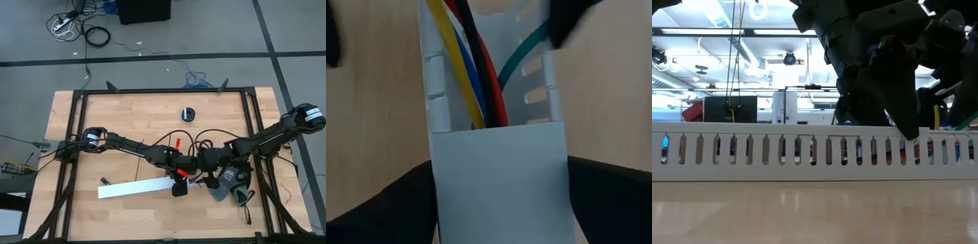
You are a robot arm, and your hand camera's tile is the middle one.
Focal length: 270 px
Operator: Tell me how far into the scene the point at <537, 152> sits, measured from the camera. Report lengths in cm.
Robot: 9.0 centimetres.
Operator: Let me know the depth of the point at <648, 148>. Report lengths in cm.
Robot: 15.0 centimetres.
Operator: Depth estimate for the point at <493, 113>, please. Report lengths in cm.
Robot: 9.9 centimetres.
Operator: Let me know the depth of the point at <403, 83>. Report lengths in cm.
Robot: 11.5 centimetres.
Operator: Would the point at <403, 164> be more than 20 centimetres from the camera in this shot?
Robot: No.
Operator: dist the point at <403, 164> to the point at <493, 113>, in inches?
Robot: 1.9 inches.
